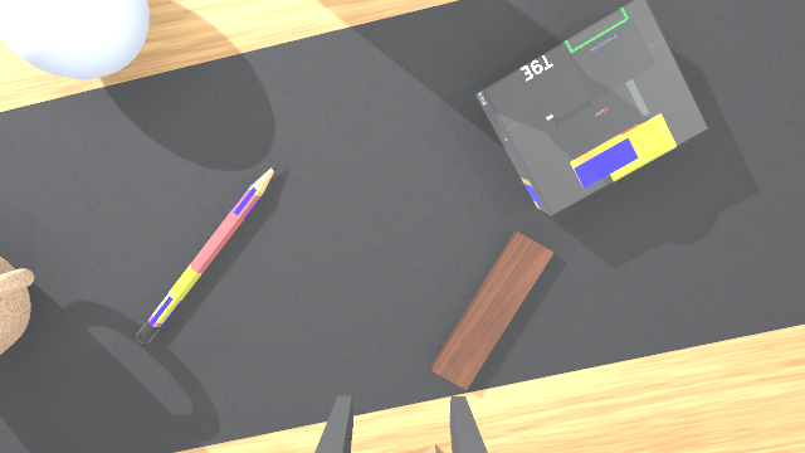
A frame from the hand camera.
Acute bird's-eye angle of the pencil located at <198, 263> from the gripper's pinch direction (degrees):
51 deg
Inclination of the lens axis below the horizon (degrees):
80 deg
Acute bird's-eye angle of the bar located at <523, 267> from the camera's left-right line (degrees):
60 deg
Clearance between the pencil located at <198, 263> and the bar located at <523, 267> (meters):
0.132 meters
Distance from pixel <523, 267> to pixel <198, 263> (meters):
0.182 meters
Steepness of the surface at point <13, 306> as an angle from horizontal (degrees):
81 deg
